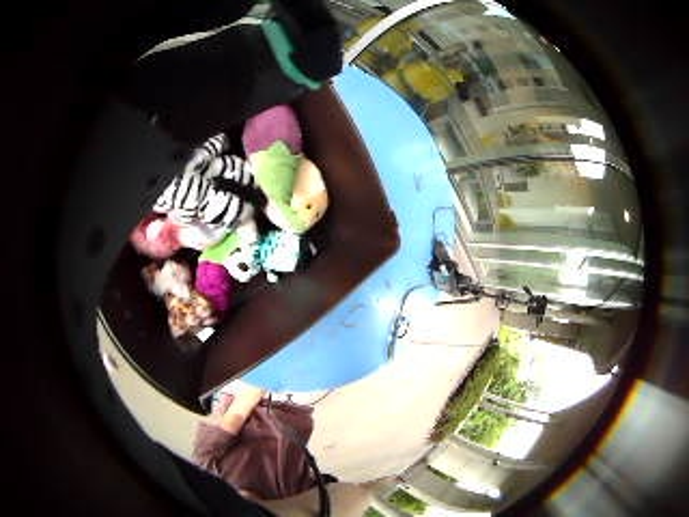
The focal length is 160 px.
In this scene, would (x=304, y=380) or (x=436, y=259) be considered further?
(x=436, y=259)

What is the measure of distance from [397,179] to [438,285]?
1.384 feet

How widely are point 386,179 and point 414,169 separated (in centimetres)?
16.7

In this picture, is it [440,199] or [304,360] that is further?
[440,199]

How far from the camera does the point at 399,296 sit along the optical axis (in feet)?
1.765

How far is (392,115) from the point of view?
0.481 m

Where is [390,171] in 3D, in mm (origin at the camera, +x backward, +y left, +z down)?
(-483, -132, -250)

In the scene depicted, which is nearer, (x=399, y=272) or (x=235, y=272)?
(x=235, y=272)

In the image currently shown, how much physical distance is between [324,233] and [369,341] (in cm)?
37.4

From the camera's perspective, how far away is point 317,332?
0.397 m

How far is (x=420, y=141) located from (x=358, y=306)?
26.79 inches

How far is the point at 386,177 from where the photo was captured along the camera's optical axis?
1.554 ft

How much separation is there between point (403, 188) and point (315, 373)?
65.4 cm

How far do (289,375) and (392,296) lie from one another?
0.405 m

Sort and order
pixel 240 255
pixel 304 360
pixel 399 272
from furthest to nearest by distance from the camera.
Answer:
pixel 399 272
pixel 304 360
pixel 240 255

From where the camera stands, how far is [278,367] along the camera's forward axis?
1.160 ft

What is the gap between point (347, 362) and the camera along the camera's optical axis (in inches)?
17.64

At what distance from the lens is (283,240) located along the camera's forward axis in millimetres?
281

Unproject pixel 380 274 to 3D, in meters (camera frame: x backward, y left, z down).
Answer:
(-0.482, -0.091, 0.077)

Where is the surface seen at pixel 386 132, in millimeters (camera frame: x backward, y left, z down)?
(-467, -124, -395)

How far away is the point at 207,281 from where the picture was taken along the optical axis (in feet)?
0.754

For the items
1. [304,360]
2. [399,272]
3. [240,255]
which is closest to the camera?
[240,255]

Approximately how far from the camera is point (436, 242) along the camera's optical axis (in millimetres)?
589
